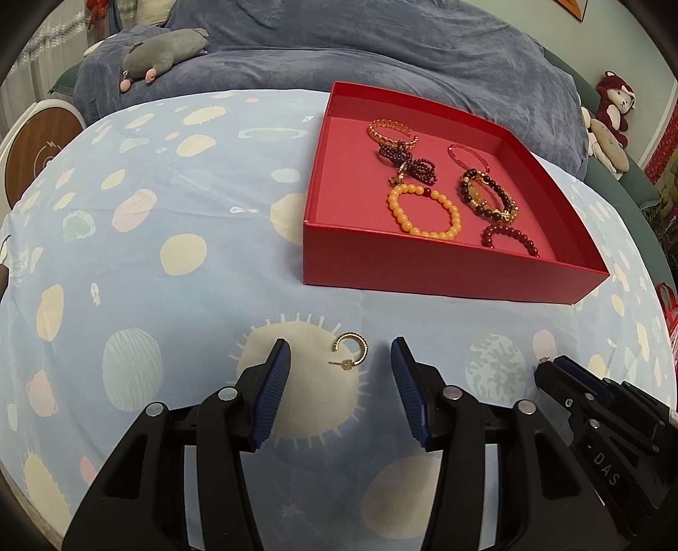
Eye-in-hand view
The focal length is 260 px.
Between the red box located at column 423, row 271 and pixel column 548, row 199, the one that comes first in depth is the red box located at column 423, row 271.
From the look of it, the dark blue blanket located at column 381, row 55 is 77 centimetres from the camera.
From where the picture was taken, pixel column 247, row 432 is about 6 centimetres away.
From the viewpoint of this photo, pixel column 203, row 122 is 25 centimetres away.
The segment joining the dark blue blanket located at column 381, row 55 and the red box located at column 423, row 271 has a length of 110 centimetres.
Of the pair pixel column 374, row 404 and pixel column 169, row 103, the one farther out is pixel column 169, row 103.
Looking through the camera, pixel column 393, row 226 is about 18 centimetres away.
In this image, the depth of pixel column 209, row 380 is roughly 11 centimetres.
